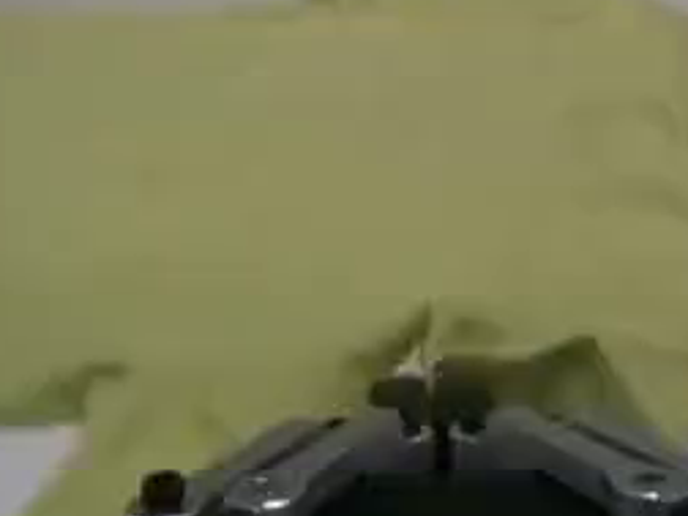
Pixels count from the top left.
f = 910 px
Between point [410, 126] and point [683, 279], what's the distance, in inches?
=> 6.7 in
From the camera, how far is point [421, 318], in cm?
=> 30.4 cm
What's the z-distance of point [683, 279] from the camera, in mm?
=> 295 mm
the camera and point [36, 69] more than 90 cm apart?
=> No
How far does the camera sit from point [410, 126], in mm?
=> 428 mm
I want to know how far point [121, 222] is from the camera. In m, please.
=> 0.389 m
